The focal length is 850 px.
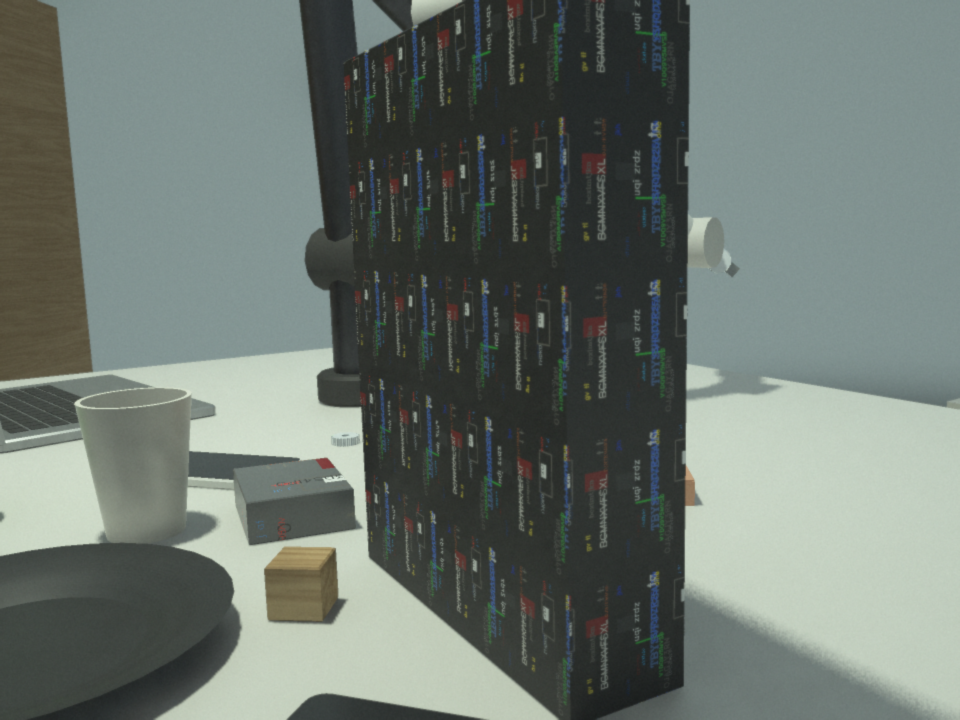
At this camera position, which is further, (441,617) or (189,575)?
(189,575)

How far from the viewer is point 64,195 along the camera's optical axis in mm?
5279

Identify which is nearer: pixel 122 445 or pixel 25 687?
pixel 25 687

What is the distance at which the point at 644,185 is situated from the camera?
32.3 centimetres

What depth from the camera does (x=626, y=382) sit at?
33.1 centimetres

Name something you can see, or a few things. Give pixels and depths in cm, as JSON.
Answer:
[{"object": "block", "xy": [301, 584], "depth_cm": 43.5}, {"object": "box", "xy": [293, 500], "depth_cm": 55.4}]

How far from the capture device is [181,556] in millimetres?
485

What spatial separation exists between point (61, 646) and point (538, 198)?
12.29 inches

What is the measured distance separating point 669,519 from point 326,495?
0.28 meters

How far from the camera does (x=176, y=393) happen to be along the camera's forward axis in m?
0.59

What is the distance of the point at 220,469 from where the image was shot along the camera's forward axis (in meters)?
0.70

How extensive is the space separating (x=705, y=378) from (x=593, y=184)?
2.668 ft

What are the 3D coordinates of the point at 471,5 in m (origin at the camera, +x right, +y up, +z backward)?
(-0.003, 0.145, -0.349)

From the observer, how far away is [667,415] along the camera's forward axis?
13.50 inches

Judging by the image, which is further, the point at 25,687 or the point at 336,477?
the point at 336,477

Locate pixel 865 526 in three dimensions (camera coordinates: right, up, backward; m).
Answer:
(0.249, -0.107, -0.551)

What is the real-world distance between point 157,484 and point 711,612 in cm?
34.9

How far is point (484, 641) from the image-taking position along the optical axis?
15.59 inches
